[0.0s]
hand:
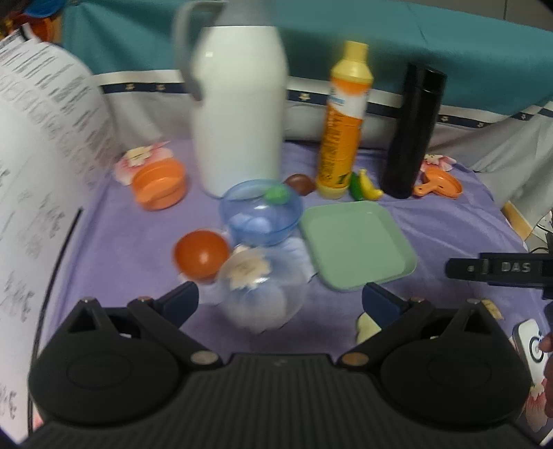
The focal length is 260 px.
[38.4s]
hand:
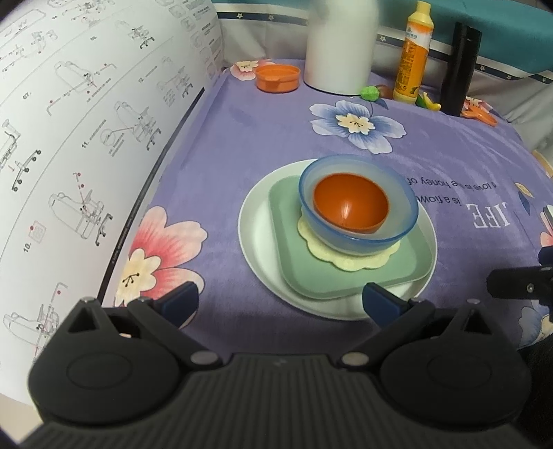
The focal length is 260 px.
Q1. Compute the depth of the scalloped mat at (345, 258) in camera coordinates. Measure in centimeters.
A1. The depth of the scalloped mat at (345, 258) is 20.3 cm.

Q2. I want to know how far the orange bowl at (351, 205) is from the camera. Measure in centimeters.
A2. The orange bowl at (351, 205) lies at roughly 22.3 cm from the camera.

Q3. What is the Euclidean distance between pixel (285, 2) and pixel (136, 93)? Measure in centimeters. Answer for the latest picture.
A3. The segment joining pixel (285, 2) and pixel (136, 93) has a length of 43.4 cm.

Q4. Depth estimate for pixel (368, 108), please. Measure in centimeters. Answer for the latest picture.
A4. Looking through the camera, pixel (368, 108) is about 43.0 cm away.

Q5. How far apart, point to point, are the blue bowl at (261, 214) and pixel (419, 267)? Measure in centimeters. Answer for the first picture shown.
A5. In the real scene, the blue bowl at (261, 214) and pixel (419, 267) are separated by 23.8 cm, point to point.

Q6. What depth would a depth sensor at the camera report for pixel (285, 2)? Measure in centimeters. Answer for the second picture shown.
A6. The camera depth at pixel (285, 2) is 44.6 cm.

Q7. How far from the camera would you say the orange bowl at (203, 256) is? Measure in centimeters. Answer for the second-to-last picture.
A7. Along the camera's viewing axis, the orange bowl at (203, 256) is 29.2 cm out.

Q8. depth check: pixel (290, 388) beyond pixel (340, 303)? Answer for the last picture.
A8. no

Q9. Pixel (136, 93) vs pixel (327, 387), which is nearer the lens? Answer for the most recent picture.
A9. Between pixel (136, 93) and pixel (327, 387), the lens is nearest to pixel (327, 387).

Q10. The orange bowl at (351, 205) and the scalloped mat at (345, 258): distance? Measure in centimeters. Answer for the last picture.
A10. A straight line from the orange bowl at (351, 205) to the scalloped mat at (345, 258) would be 4.9 cm long.

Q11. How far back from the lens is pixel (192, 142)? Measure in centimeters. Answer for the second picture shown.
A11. The distance from the camera to pixel (192, 142) is 33.9 cm.

